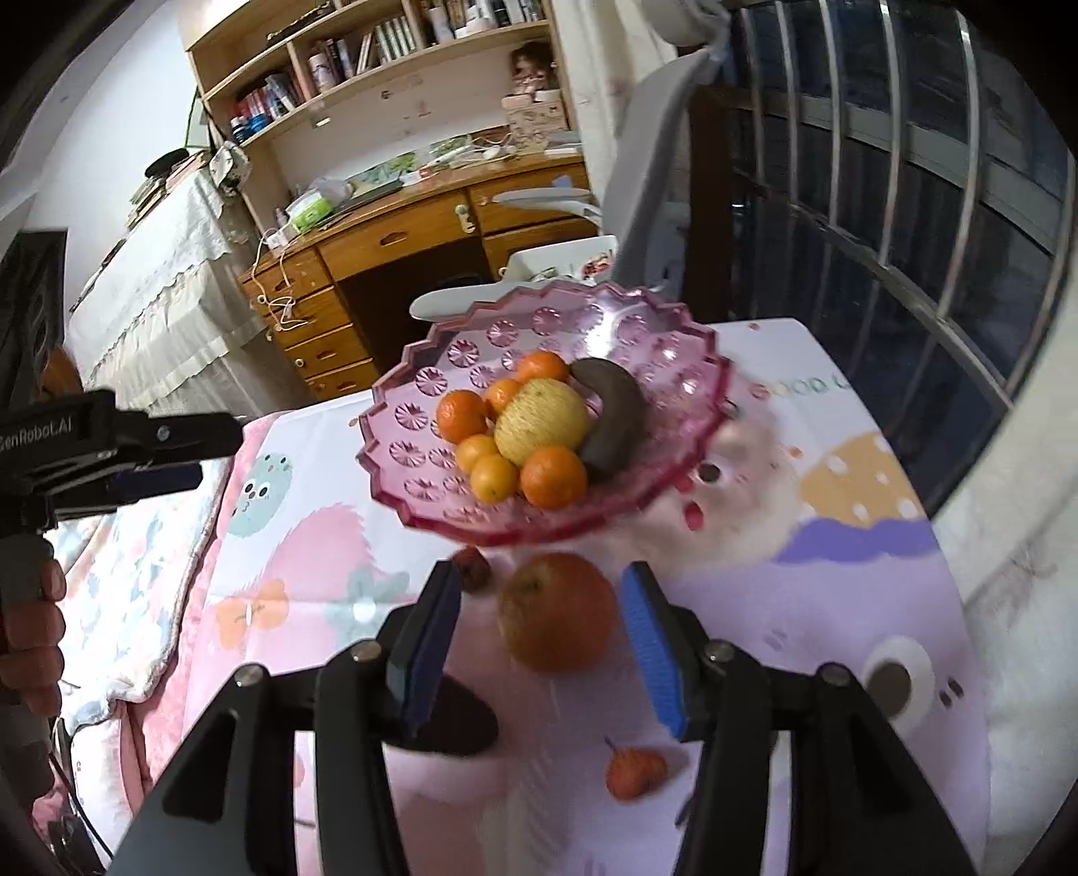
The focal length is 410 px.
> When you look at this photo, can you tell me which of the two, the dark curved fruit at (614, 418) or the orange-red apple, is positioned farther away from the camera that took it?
The dark curved fruit
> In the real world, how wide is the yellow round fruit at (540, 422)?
0.064 meters
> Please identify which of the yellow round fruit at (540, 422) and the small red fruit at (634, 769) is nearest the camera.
The small red fruit
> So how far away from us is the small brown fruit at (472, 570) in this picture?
0.253 meters
